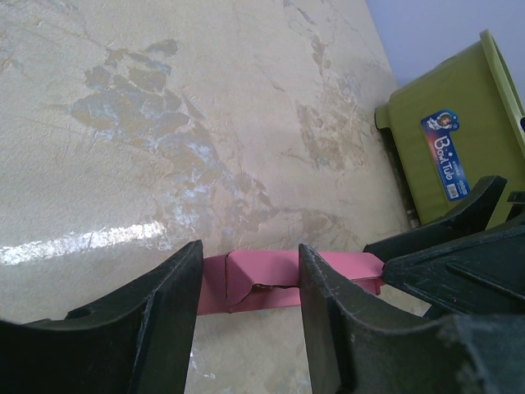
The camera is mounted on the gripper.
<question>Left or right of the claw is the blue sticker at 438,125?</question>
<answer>It's right for the blue sticker at 438,125.</answer>
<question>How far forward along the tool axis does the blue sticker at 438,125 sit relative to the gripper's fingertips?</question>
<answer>About 27.9 centimetres along the axis.</answer>
